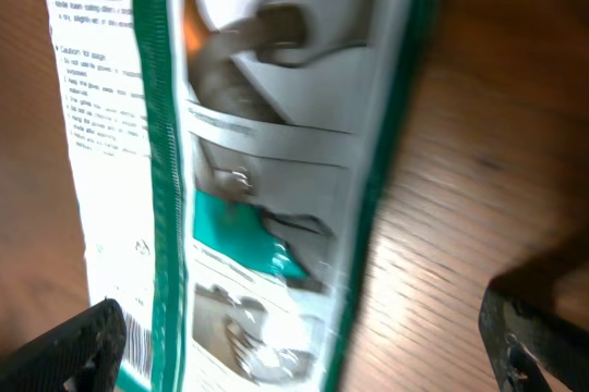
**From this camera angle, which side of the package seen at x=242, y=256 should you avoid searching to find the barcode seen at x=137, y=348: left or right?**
right

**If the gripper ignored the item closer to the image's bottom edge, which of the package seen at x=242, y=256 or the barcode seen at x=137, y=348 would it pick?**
the package

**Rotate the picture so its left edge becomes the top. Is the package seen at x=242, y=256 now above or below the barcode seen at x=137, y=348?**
below

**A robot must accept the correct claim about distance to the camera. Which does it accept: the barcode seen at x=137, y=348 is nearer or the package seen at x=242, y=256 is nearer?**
the package is nearer

